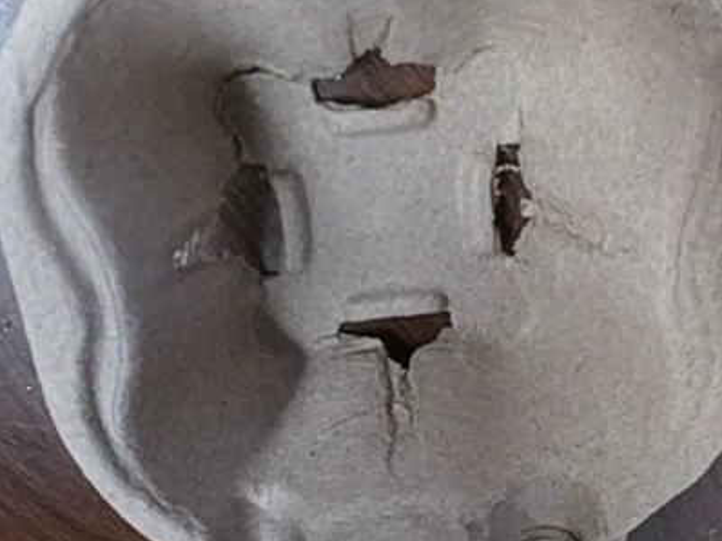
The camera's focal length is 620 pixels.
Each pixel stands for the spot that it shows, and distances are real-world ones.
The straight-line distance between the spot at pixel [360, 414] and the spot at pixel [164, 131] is 5.6 centimeters.
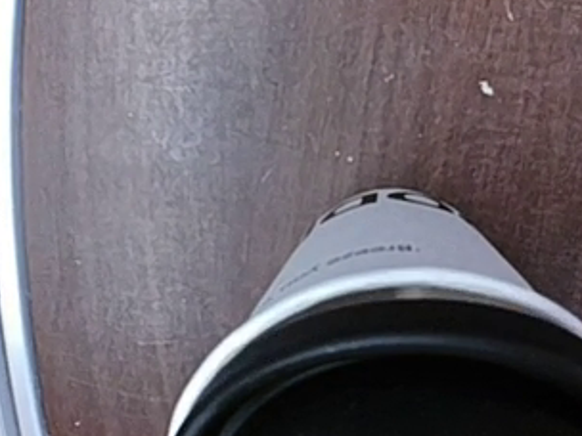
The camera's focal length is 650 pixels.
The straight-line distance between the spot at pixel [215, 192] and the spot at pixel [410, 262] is 12.0 centimeters.
